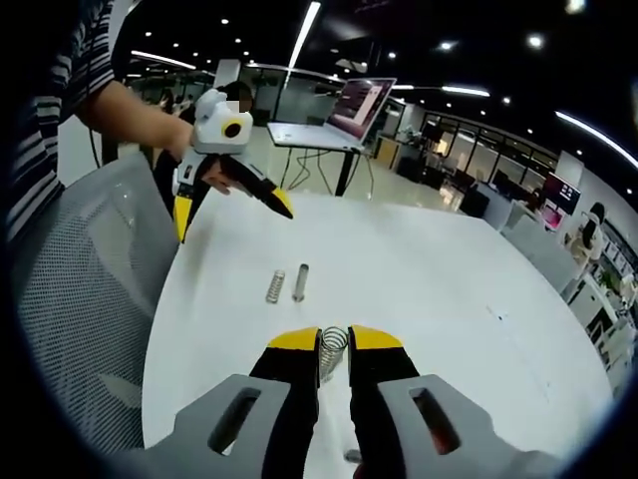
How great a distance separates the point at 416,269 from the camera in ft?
1.310

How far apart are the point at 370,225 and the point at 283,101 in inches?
218.47

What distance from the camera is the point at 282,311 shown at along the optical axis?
25.5 cm

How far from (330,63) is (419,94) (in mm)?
2636

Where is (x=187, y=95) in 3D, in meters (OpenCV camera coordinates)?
(-3.672, -3.728, 3.711)

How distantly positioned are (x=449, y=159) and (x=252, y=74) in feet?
19.094

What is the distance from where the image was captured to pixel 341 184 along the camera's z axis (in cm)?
86.4

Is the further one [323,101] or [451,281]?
[323,101]

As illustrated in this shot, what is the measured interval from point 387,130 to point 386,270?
5.847 meters

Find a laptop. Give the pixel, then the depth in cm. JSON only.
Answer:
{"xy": [364, 105], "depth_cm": 57.0}

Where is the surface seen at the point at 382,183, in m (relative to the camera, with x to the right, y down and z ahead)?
(1.061, -1.041, 3.912)

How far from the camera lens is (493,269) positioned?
1.599 ft

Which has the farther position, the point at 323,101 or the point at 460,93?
the point at 323,101

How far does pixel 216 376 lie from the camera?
0.522 ft

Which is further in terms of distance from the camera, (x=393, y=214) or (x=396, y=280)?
(x=393, y=214)

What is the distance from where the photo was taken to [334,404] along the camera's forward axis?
6.54 inches

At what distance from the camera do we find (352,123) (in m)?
0.615

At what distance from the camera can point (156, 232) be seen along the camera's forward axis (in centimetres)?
25.2

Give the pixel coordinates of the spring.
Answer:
(334,344)
